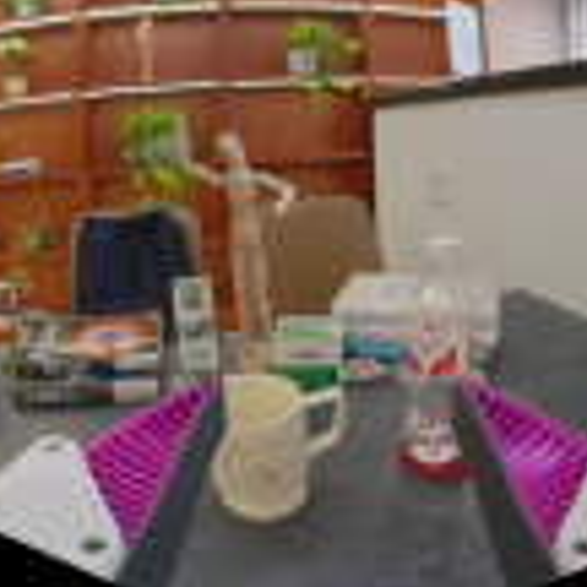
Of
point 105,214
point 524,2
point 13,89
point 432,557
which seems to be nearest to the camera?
point 432,557

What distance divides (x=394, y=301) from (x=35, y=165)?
95.63 inches

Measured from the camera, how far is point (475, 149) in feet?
3.112

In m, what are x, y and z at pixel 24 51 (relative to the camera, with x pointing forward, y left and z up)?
(2.045, 1.522, 1.221)

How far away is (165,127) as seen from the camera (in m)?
2.251

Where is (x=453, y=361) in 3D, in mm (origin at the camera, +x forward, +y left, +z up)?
(398, -137, -63)

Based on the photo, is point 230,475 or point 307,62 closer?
point 230,475

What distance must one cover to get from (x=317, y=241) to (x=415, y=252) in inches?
11.39

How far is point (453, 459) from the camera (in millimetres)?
429

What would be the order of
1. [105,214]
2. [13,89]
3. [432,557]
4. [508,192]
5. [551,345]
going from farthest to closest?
1. [13,89]
2. [105,214]
3. [508,192]
4. [551,345]
5. [432,557]

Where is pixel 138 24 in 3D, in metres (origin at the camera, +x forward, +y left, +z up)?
(2.229, 0.899, 1.436)

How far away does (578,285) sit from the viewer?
70.3cm

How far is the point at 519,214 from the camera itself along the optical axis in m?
0.842

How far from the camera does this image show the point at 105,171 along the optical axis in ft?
7.694

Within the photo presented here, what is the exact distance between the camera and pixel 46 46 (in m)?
2.163

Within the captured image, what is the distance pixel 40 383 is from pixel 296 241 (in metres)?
0.810

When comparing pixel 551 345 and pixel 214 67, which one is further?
pixel 214 67

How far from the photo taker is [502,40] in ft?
7.871

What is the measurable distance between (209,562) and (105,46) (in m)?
2.636

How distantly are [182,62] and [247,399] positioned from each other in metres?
2.405

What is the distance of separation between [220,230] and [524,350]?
216.8cm

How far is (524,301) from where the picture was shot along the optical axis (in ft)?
2.636

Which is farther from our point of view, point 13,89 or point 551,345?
point 13,89
